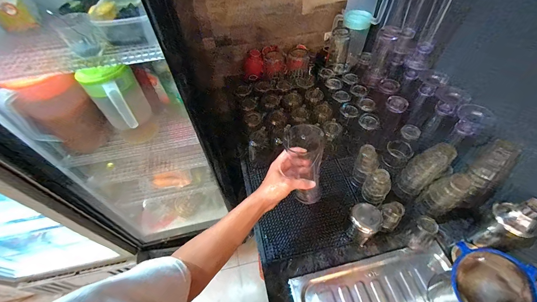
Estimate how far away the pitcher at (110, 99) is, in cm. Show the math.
Endpoints: (89, 67), (136, 127)
Physical size ≈ 21.3 cm
Apparent size = √((136 − 89)² + (127 − 67)²) = 76 px
Focal length ≈ 240 px
Distance from the camera = focal length × physical size / apparent size = 240 × 21.3 / 76 = 67.3 cm
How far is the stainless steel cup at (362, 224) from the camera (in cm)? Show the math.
Endpoints: (362, 202), (362, 246)
Physical size ≈ 11.2 cm
Apparent size = 246 − 202 = 44 px
Distance from the camera = focal length × physical size / apparent size = 240 × 11.2 / 44 = 61.1 cm
